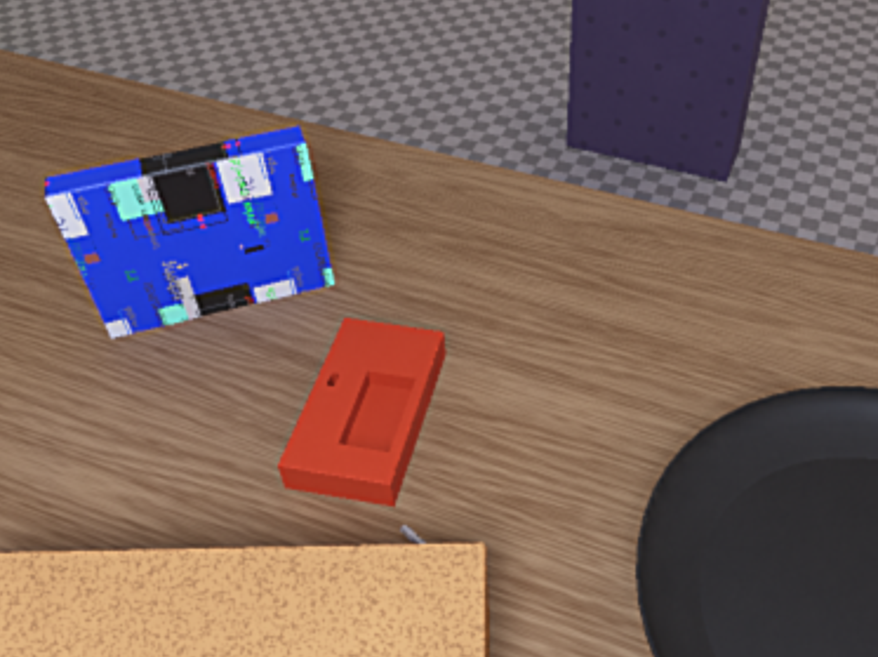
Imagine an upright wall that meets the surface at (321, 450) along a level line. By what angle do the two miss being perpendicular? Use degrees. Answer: 0
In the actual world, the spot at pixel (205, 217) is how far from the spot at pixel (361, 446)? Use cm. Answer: 14.0
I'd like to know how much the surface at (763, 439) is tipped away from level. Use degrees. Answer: 24
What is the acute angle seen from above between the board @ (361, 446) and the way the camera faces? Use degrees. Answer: 19
